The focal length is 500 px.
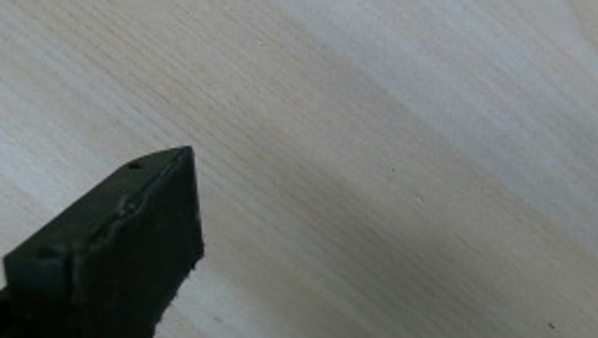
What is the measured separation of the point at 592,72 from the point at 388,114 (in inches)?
2.53

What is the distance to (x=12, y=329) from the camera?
67 millimetres

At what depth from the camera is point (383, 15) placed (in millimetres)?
141

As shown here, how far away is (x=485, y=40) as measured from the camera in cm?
14.0

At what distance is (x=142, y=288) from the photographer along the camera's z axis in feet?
0.261

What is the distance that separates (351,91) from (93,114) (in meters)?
0.068

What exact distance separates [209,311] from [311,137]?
0.052 m

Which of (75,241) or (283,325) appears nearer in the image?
(75,241)

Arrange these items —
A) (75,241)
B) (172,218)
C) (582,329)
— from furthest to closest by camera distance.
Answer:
(582,329), (172,218), (75,241)

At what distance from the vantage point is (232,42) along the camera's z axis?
0.141 m

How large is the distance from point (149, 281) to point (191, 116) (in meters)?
0.067

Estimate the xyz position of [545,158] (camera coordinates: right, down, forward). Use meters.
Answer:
(0.072, -0.003, 0.138)

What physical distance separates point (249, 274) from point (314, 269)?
0.056ft

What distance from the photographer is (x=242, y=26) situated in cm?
14.1

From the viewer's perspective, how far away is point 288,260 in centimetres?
13.7

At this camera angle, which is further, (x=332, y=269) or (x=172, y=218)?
(x=332, y=269)

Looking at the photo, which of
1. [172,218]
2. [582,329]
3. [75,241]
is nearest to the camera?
[75,241]

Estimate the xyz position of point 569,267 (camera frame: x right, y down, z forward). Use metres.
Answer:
(0.077, 0.028, 0.136)

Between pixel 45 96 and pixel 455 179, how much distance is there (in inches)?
4.42

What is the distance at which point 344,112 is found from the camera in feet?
0.457

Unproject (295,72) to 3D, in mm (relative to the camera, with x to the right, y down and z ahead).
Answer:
(-1, -27, 140)

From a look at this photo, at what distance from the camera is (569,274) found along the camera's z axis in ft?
0.445

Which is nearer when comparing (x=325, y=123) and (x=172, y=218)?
(x=172, y=218)
